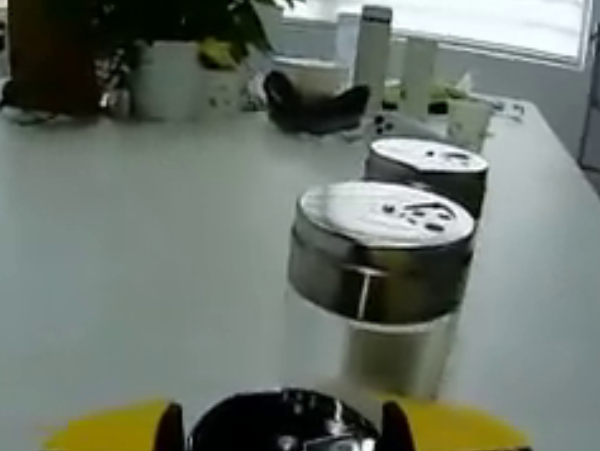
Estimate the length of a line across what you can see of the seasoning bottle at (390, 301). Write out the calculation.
Physical size ≈ 4.6 cm
Opposite edges: (289, 281), (453, 314)
Size in pixels = sqrt((453 - 289)^2 + (314 - 281)^2) = 167 px
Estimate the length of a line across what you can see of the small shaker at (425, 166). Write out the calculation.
Physical size ≈ 5.1 cm
Opposite edges: (369, 146), (484, 187)
Size in pixels = sqrt((484 - 369)^2 + (187 - 146)^2) = 122 px
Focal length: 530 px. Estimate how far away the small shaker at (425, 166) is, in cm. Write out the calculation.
Depth = focal length * physical size / size in pixels = 530 * 5.1 / 122 = 22.2 cm
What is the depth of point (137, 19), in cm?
78.0
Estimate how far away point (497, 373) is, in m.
0.263
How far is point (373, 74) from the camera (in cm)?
103.0
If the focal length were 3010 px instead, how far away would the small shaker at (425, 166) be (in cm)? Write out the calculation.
Depth = focal length * physical size / size in pixels = 3010 * 5.1 / 122 = 125.8 cm
